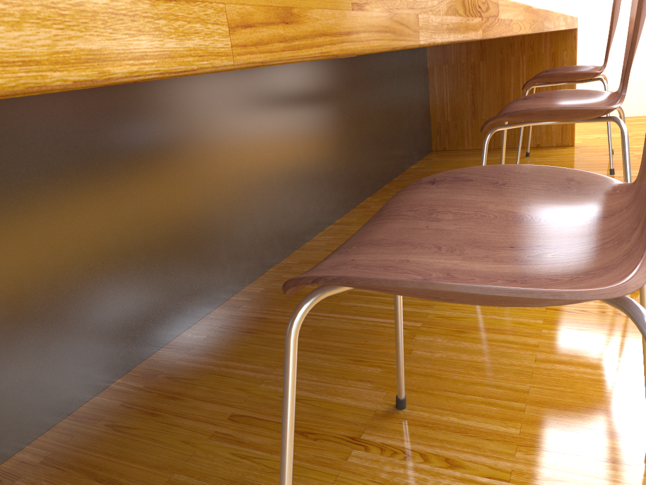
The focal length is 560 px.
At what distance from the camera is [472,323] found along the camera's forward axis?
1.17m

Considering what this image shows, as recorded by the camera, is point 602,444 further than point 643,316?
Yes

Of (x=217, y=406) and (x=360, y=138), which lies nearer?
(x=217, y=406)

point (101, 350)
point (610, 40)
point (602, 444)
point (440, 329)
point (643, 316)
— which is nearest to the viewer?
point (643, 316)

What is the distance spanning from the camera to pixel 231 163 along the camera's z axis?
1.43m

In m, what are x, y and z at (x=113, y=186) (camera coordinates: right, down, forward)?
(-0.41, -0.11, 1.09)

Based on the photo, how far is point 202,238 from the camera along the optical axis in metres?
1.34

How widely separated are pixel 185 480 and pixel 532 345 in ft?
2.17

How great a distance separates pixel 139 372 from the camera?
1.14m

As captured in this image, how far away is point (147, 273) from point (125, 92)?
1.21 ft

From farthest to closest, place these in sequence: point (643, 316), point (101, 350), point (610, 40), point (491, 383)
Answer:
point (610, 40) → point (101, 350) → point (491, 383) → point (643, 316)

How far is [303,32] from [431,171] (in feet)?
8.03

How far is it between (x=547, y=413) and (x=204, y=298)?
81cm

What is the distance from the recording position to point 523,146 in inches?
115

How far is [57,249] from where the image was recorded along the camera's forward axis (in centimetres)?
98

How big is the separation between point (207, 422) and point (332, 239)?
95 centimetres

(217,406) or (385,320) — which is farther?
(385,320)

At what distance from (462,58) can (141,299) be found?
232 cm

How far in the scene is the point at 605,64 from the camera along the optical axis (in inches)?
85.9

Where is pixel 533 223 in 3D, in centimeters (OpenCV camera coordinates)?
(22, -2, 59)

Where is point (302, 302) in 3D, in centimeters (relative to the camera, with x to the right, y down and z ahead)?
(-2, 5, 51)

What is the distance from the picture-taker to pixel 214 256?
138 centimetres

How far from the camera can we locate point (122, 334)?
44.2 inches
